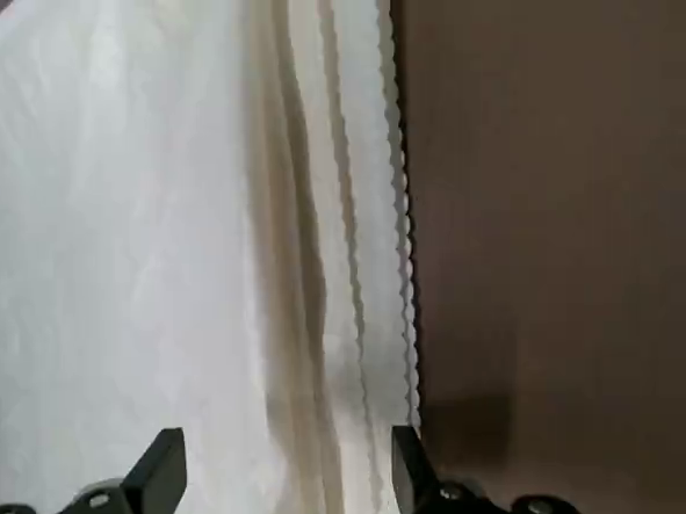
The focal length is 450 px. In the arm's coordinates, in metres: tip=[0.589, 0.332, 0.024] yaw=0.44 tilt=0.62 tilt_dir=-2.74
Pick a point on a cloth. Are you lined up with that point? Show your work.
Cloth: at (173, 168)
Where the gripper would land if lowered vertically: (320, 421)
Offset right in the picture ≈ -0.073 m
Offset up in the picture ≈ 0.101 m
Picture right, in the arm's axes = (cos(yaw), sin(yaw)) = (cos(0.44), sin(0.44)) = (0.905, 0.426)
Picture up, in the arm's axes = (-sin(yaw), cos(yaw)) = (-0.426, 0.905)
Move = offset right · picture right + offset up · picture up = -0.073 · (0.905, 0.426) + 0.101 · (-0.426, 0.905) = (-0.109, 0.060) m
New position = tip + move = (0.589, 0.332) + (-0.109, 0.060) = (0.480, 0.392) m
Distance to move = √((-0.109)² + 0.060²) = 0.124 m
Lined up (within 0.02 m)? 0.124 ≥ 0.02, so no
